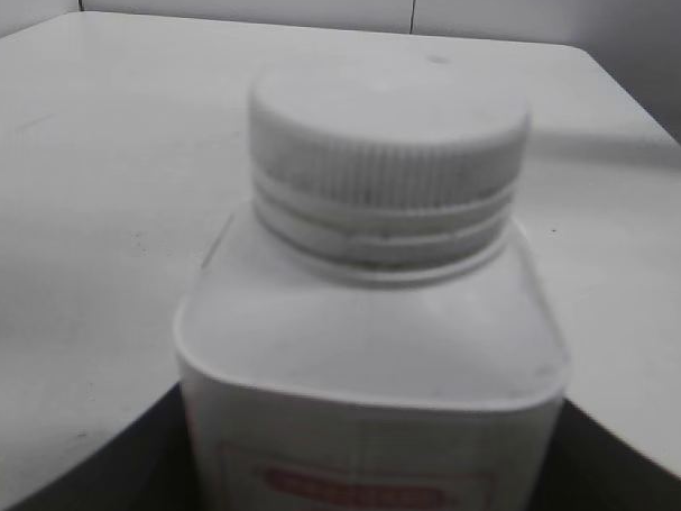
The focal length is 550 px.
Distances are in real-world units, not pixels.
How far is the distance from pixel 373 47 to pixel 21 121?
32.4 cm

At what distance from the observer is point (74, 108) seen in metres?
0.411

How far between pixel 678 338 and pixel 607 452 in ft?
0.583

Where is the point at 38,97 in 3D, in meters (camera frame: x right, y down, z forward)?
(-0.232, -0.122, 0.428)

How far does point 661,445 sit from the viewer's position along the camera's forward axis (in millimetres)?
182

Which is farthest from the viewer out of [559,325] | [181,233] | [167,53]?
[167,53]

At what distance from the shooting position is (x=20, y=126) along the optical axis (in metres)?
0.380

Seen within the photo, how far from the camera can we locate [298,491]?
0.268 ft

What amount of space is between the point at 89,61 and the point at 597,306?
0.478 metres

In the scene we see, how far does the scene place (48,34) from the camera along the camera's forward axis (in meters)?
0.579

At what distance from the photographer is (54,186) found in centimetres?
31.1

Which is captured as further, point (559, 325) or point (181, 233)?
point (181, 233)

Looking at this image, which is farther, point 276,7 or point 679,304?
point 276,7

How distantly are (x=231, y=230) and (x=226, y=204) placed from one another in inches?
1.21

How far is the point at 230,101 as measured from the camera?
437 millimetres

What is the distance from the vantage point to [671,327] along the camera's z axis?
0.232 m

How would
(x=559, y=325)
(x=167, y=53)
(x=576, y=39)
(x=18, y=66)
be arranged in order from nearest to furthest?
(x=559, y=325) < (x=18, y=66) < (x=167, y=53) < (x=576, y=39)

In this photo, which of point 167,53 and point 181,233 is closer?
point 181,233

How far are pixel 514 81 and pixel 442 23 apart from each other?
0.186 meters

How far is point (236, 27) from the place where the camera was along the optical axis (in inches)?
25.14

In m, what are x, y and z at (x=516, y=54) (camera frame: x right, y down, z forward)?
(0.190, -0.217, 0.592)

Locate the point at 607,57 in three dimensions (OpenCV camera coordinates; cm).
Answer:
(31.3, -23.2, 64.3)

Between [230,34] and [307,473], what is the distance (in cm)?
61.3
